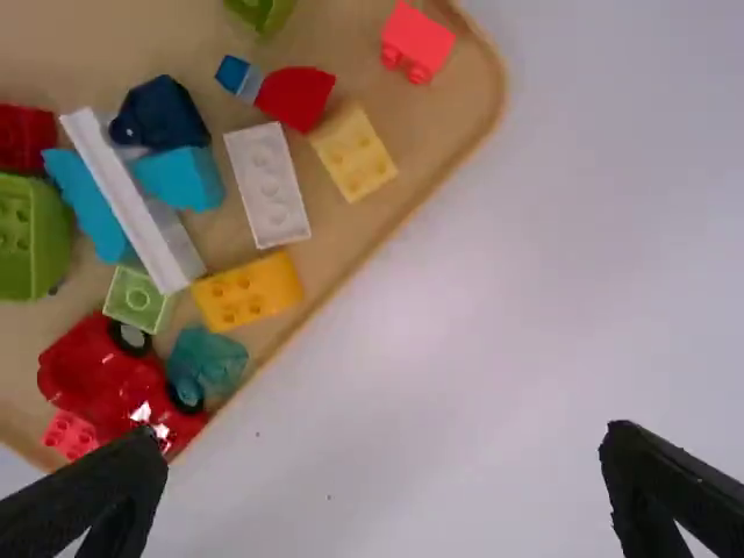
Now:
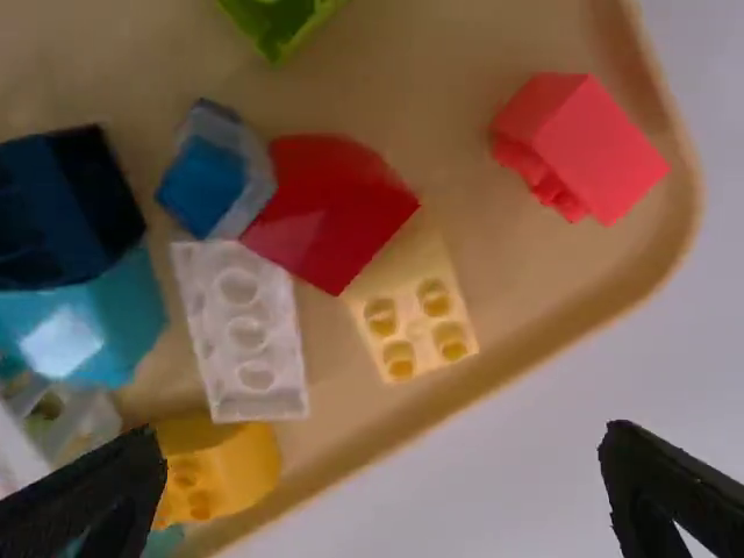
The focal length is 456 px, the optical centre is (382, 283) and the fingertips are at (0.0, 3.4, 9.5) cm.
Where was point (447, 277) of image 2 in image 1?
[367, 125]
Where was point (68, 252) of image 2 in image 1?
[178, 131]
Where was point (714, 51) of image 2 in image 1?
out of view
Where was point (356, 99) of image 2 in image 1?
[307, 50]
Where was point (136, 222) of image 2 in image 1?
[206, 132]
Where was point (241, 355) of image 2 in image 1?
[267, 203]
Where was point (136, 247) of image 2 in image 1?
[207, 146]
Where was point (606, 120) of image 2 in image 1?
[415, 19]
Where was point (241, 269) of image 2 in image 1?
[261, 147]
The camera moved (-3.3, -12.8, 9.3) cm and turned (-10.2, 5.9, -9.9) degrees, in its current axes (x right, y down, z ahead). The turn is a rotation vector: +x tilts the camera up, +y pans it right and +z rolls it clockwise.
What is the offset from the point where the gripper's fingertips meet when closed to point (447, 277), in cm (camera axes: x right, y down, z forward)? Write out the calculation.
In image 1: (367, 125)
Lens distortion: small
Without the rotation = (367, 125) rotated by (10.2, -5.9, 9.9) degrees = (354, 22)
Disparity in y = 22 − 277 = -255 px
Pixels from centre = 22 − 283 = -261 px
Depth = (focal length × move down − pixels from centre × move ahead) / disparity = (456 × (-12.8) − (-261) × 9.3) / (-255) = (-5836.8 − (-2427.3)) / (-255) = -3409.5 / (-255) = 13.4 cm
Right of the camera = (x − centre x) × depth / focal length = (447 − 382) × 13.4 / 456 = 1.9 cm
Down from the camera = (y − centre y) × depth / focal length = (277 − 283) × 13.4 / 456 = -0.2 cm
Offset = (right, down, depth) − fingertips = (1.9, -0.2, 13.4) − (0.0, 3.4, 9.5) = (1.9, -3.6, 3.9) cm
If I closed now, would that point be between the fingertips? no
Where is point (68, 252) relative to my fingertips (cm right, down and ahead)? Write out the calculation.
In image 1: (178, 131)
Lens distortion: small
Without the rotation = (178, 131) rotated by (10.2, -5.9, 9.9) degrees = (139, -21)
Disparity in y = -21 − 252 = -273 px
Pixels from centre = -21 − 283 = -304 px
Depth = (focal length × move down − pixels from centre × move ahead) / disparity = (456 × (-12.8) − (-304) × 9.3) / (-273) = (-5836.8 − (-2827.2)) / (-273) = -3009.6 / (-273) = 11.0 cm
Right of the camera = (x − centre x) × depth / focal length = (68 − 382) × 11.0 / 456 = -7.6 cm
Down from the camera = (y − centre y) × depth / focal length = (252 − 283) × 11.0 / 456 = -0.7 cm
Offset = (right, down, depth) − fingertips = (-7.6, -0.7, 11.0) − (0.0, 3.4, 9.5) = (-7.6, -4.1, 1.5) cm
If I closed now, would that point be between the fingertips? no
